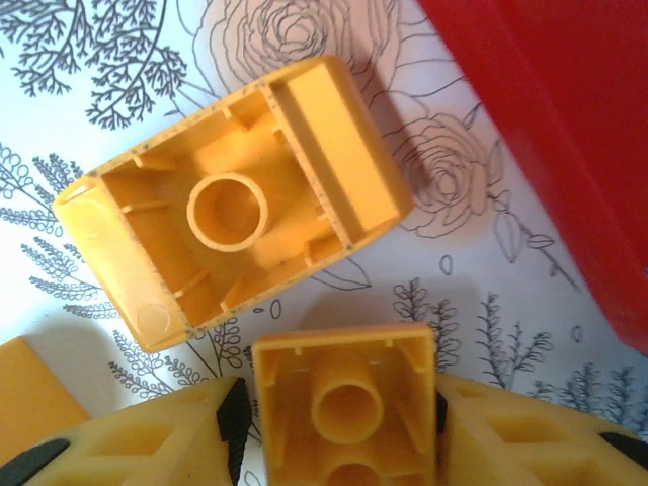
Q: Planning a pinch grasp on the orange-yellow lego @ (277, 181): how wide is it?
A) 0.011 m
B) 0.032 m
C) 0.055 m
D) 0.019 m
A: B
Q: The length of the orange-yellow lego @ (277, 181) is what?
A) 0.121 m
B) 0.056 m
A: B
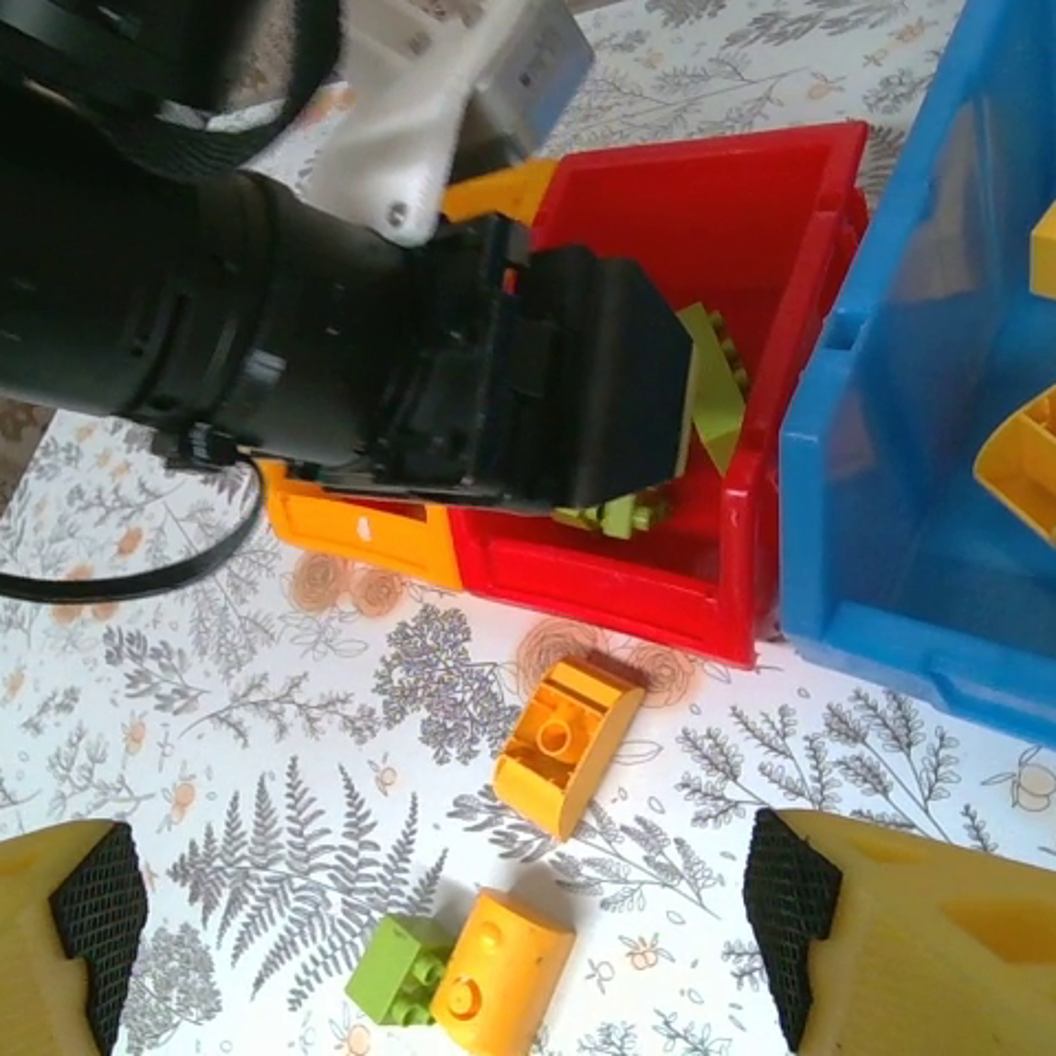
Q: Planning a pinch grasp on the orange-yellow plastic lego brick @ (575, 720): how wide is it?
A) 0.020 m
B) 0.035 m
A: B
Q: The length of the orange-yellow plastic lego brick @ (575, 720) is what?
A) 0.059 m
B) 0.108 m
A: A
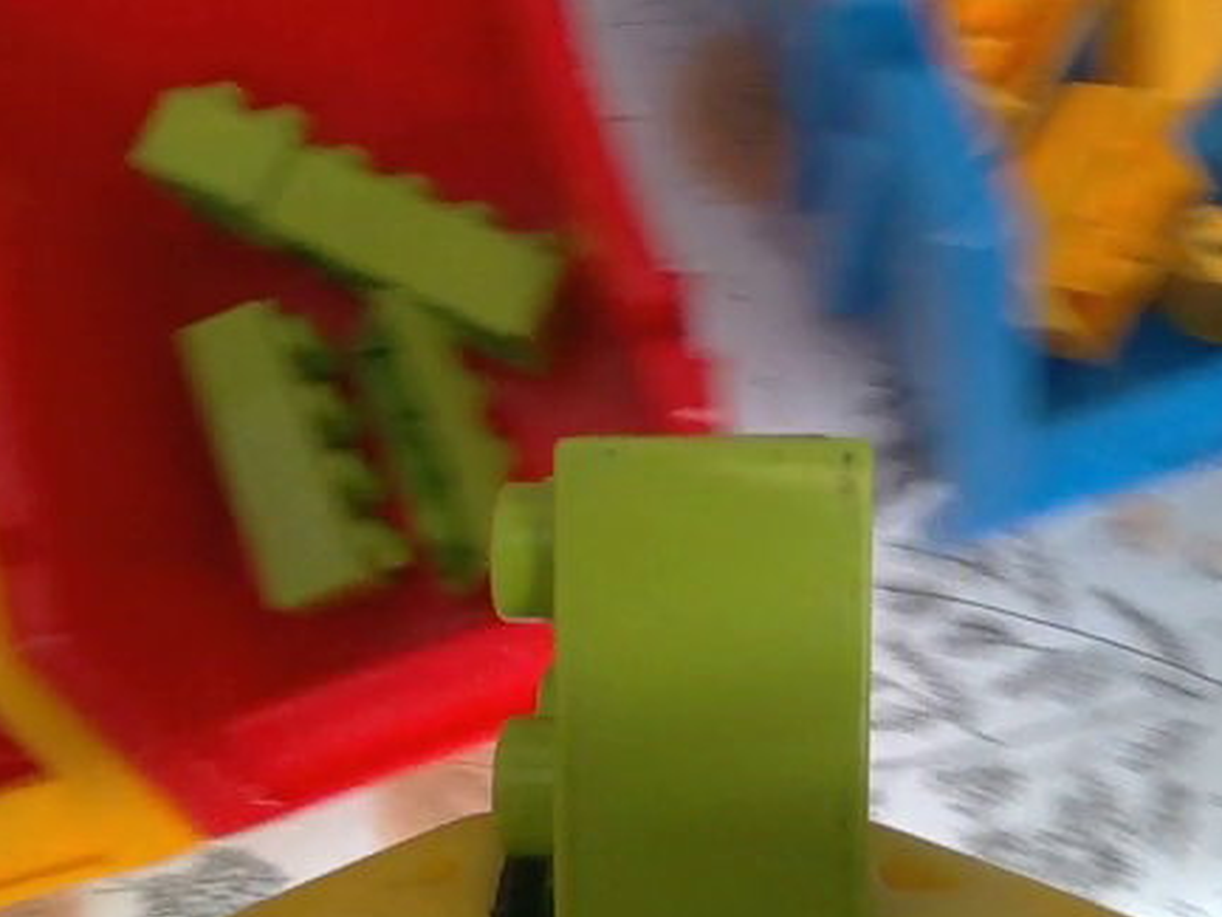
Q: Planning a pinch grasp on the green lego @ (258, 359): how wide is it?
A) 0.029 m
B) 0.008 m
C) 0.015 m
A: A
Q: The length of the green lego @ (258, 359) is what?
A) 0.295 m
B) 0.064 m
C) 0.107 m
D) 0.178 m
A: B
